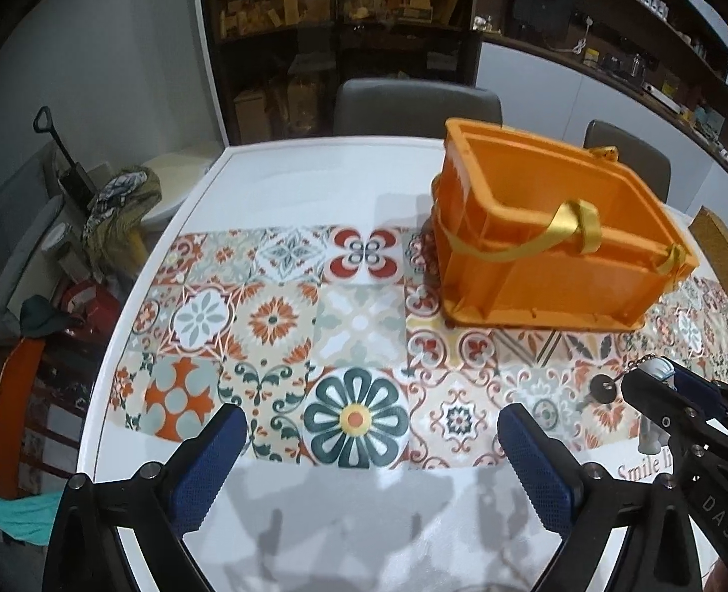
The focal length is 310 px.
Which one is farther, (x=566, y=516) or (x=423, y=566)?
(x=423, y=566)

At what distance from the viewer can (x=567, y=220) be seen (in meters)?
0.186

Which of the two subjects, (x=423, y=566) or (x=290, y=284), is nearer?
(x=423, y=566)

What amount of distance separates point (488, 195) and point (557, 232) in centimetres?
5.8

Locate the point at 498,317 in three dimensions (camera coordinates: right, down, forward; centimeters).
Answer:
(13.7, 2.1, 29.2)

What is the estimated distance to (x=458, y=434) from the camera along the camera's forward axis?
0.239 m

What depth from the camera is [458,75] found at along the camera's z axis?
83.1cm

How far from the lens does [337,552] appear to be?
18.0cm

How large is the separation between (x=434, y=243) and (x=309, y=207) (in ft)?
0.614

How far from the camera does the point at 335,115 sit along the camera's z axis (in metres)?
0.577

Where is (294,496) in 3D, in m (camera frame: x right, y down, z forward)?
(-0.059, 0.164, 0.209)

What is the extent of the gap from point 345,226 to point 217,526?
37.3cm

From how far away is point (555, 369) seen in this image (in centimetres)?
27.2

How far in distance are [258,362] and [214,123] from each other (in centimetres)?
142.6

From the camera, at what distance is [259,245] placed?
15.13 inches

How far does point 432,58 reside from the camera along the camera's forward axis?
3.561ft

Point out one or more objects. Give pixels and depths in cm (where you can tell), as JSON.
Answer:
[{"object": "brown box", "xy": [723, 252]}, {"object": "figurine", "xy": [658, 367]}, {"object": "orange chair", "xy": [17, 410]}, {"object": "white table", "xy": [326, 180], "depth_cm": 47.6}]

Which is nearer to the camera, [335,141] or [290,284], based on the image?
[290,284]
